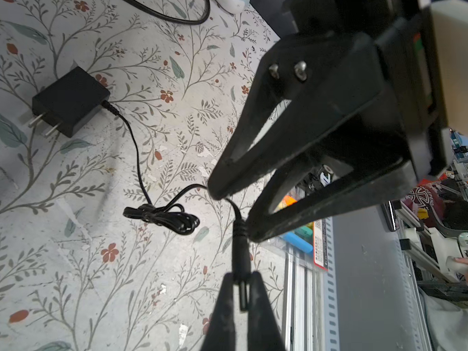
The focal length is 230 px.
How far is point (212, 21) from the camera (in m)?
0.42
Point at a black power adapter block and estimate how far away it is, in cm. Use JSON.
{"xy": [67, 104], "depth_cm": 19.7}
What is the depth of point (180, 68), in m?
0.33
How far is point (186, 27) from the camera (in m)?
0.37
